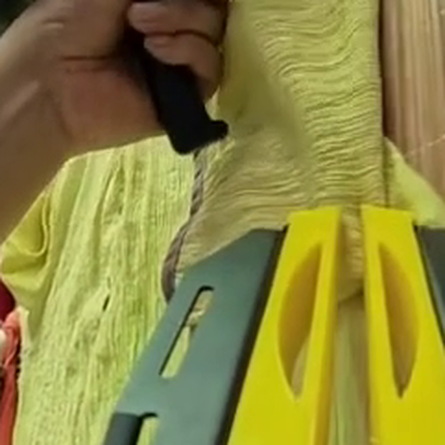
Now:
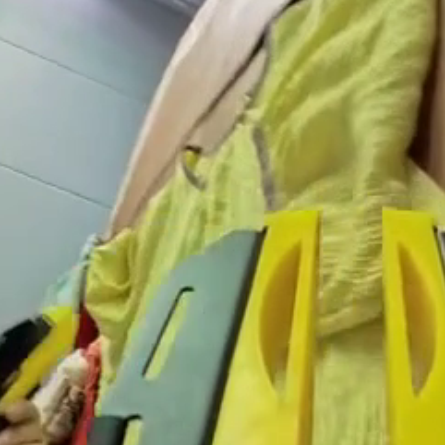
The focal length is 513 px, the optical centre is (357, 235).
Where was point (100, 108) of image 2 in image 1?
hidden
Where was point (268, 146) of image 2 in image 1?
hidden
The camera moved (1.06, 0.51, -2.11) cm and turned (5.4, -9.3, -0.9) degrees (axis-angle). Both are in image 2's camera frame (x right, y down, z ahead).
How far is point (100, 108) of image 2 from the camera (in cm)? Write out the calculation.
Same point in image 1: hidden, so can't triangulate
Depth ≈ 215.5 cm
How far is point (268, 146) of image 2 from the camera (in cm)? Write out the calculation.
Same point in image 1: hidden, so can't triangulate
Depth ≈ 38.5 cm
